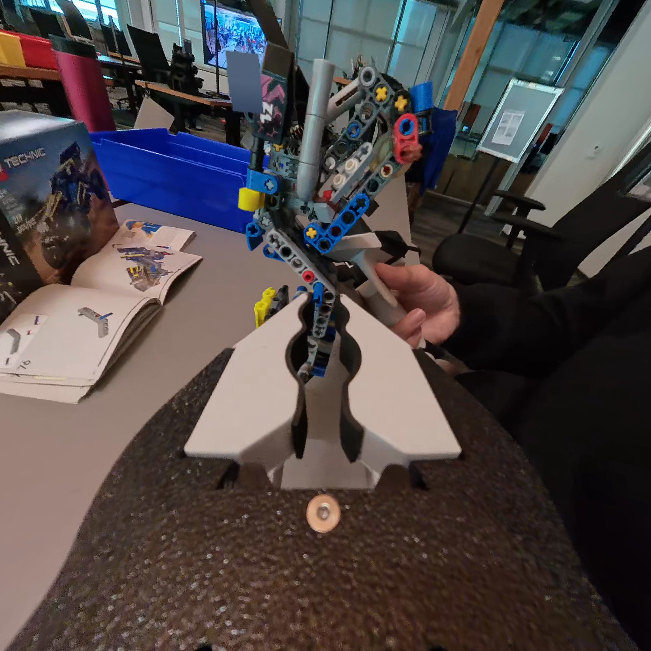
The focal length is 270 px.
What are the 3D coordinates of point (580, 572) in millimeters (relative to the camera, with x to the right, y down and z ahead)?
(44, 42, 47)

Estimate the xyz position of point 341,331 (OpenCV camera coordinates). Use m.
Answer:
(0.007, 0.003, 0.125)

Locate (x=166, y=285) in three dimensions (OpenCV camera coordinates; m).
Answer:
(-0.194, -0.049, 0.334)

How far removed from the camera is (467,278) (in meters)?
1.166

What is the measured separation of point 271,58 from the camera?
0.101 meters

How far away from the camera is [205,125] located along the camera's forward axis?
14.199ft

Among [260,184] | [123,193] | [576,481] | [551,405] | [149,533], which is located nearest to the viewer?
[149,533]

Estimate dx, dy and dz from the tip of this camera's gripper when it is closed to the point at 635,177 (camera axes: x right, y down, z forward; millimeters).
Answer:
(728, -333, 489)

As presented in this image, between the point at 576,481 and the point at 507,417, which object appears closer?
the point at 576,481

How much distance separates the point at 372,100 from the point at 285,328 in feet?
0.330

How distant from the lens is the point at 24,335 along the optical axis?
24.5 centimetres

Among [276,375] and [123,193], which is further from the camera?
[123,193]

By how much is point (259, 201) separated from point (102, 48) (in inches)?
254.74

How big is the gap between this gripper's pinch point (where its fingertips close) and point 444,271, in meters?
1.240

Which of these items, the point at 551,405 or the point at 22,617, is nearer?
the point at 22,617

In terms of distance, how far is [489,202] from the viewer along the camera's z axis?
433.6 centimetres

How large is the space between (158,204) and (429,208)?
4.416m

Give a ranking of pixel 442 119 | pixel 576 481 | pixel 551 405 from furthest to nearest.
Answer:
pixel 442 119 → pixel 551 405 → pixel 576 481

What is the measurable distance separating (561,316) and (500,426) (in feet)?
1.089

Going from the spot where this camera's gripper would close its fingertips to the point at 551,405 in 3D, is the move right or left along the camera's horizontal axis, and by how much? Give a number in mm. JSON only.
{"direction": "right", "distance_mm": 203}

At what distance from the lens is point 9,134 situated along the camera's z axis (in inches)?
9.94

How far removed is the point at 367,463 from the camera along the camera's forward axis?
0.073 m

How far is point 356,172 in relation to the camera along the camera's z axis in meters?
0.123

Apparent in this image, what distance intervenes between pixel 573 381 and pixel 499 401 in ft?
0.205

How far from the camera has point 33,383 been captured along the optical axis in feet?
0.740

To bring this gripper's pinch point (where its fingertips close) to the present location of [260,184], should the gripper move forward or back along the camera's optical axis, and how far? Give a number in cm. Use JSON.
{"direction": "back", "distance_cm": 2.5}
